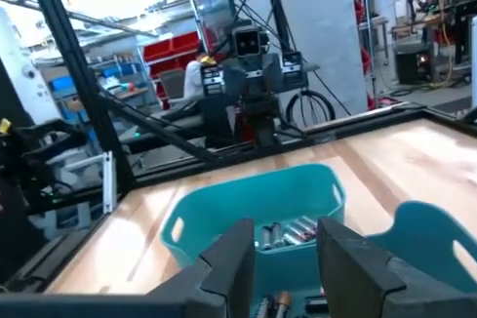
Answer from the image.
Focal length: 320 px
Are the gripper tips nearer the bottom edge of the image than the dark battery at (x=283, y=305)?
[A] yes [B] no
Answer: B
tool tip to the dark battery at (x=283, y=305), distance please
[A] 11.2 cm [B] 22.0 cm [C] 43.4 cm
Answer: B
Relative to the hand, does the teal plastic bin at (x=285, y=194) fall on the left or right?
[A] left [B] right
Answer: B
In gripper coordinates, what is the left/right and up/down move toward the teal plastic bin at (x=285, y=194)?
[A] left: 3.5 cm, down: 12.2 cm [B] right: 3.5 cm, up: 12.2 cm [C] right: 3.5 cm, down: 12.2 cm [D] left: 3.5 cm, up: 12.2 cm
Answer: C
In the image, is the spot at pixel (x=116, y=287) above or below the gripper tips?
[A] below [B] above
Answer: A
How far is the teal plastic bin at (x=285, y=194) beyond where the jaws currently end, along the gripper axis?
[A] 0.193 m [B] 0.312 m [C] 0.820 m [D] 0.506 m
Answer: B
